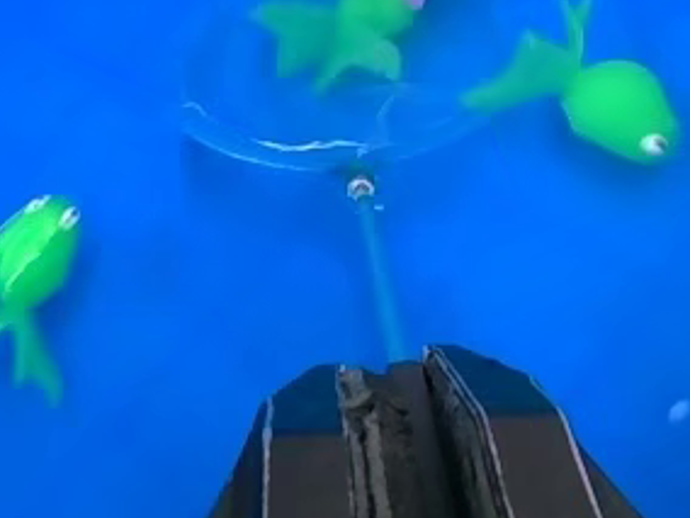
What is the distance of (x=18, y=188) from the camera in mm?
211

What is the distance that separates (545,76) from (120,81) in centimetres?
9.5

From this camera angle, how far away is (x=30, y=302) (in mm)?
191

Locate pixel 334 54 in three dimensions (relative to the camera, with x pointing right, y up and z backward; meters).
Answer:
(-0.002, 0.043, -0.202)

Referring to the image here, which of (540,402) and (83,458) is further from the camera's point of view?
(83,458)

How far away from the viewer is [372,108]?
0.195 metres

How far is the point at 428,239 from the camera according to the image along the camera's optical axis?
18.0 cm

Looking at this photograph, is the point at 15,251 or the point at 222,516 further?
the point at 15,251

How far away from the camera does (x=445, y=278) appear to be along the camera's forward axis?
0.175 m

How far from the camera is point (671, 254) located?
0.550 feet

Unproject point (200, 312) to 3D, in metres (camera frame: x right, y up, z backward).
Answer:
(-0.028, -0.010, -0.184)

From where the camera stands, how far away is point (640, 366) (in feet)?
0.526

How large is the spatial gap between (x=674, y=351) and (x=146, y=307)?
98 mm

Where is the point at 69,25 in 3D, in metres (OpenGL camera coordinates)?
(-0.067, 0.056, -0.233)

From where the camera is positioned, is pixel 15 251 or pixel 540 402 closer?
pixel 540 402

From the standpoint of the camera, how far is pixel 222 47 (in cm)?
21.4

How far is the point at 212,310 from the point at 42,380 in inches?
1.43

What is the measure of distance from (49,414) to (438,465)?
12.4 cm

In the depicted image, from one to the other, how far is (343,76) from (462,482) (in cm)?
14.1

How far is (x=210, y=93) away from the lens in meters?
0.208

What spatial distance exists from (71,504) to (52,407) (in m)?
0.020
